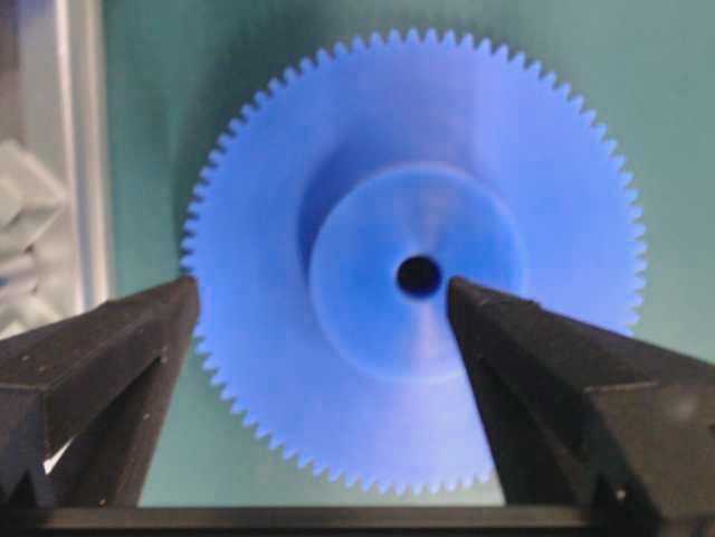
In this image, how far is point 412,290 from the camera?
191 mm

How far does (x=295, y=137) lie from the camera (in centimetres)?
19.0

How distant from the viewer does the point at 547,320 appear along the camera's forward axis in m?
0.124

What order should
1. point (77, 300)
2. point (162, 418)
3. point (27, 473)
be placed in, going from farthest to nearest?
point (77, 300), point (162, 418), point (27, 473)

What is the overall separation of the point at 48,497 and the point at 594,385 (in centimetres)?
7.9

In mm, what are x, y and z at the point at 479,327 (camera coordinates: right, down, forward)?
(26, 12, 138)

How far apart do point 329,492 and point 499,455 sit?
10.1cm

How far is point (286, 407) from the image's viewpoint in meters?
0.201

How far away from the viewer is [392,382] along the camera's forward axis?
19.7 centimetres

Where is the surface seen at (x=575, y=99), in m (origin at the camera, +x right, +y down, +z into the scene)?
(0.064, -0.046, 0.197)

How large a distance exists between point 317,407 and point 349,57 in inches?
3.81

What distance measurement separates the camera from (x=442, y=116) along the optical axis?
19.1 cm

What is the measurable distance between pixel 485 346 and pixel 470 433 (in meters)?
0.073

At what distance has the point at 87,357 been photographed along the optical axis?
0.110m

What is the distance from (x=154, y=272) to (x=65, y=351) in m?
0.098

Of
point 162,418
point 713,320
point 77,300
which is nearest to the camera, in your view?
point 162,418

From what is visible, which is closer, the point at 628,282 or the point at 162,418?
the point at 162,418

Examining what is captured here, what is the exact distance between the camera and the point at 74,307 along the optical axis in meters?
0.179

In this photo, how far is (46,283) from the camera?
6.91 inches

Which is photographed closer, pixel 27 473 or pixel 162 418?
pixel 27 473

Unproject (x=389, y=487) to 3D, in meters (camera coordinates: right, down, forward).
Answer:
(0.013, 0.065, 0.208)

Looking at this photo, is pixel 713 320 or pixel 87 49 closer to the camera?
pixel 87 49

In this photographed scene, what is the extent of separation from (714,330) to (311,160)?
0.440 ft
